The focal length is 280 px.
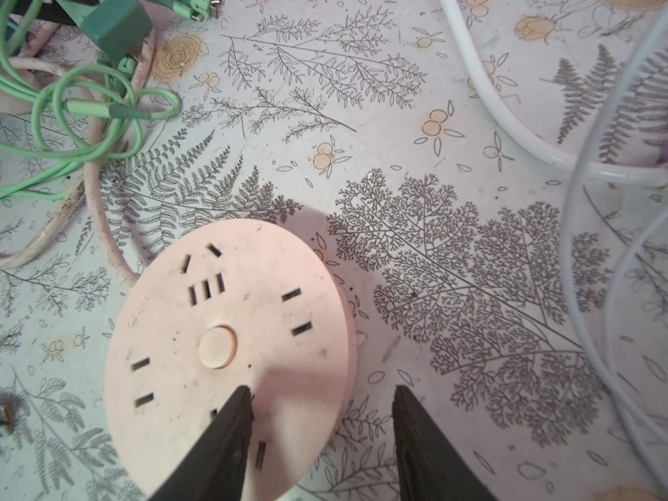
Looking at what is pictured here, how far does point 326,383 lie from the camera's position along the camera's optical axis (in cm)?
9.3

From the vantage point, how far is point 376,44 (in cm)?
17.4

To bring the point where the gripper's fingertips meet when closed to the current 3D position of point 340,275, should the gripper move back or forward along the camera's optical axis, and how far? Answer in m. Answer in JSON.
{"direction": "forward", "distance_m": 0.040}

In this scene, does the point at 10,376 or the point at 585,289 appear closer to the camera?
the point at 585,289

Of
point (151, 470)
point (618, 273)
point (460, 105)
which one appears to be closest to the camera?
point (151, 470)

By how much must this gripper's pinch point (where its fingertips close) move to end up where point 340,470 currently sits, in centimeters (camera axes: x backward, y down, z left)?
(-1.8, 3.3, -0.7)

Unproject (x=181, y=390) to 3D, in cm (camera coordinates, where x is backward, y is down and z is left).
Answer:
(-10.0, 4.6, 5.4)

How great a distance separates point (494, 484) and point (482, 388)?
0.03 m

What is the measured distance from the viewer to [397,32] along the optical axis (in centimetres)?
17.4

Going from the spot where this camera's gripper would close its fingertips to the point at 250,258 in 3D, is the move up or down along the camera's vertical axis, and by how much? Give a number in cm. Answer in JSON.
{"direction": "up", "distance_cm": 4.5}

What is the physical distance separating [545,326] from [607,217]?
53 mm

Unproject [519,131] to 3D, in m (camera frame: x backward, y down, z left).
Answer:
(-0.137, -0.053, -0.088)

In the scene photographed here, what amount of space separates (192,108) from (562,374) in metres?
0.24

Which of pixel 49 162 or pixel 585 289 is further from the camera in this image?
pixel 49 162

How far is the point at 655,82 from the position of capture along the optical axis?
13.7 centimetres

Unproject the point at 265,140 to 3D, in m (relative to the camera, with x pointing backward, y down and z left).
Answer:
(-0.167, -0.062, 0.042)

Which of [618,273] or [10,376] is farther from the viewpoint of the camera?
[10,376]

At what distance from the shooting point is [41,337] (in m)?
0.16

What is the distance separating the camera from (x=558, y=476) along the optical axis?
10.3cm

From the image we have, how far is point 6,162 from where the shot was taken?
8.12 inches

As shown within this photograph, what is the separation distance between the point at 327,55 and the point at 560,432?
8.31 inches

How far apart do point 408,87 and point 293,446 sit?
0.559 ft

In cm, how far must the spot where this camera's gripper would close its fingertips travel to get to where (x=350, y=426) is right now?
3.2

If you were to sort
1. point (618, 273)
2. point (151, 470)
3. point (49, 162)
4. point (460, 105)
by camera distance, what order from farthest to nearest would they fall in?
1. point (49, 162)
2. point (460, 105)
3. point (618, 273)
4. point (151, 470)

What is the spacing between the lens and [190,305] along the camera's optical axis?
109 mm

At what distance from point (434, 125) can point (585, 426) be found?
0.13 m

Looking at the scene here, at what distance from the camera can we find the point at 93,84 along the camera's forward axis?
18.9cm
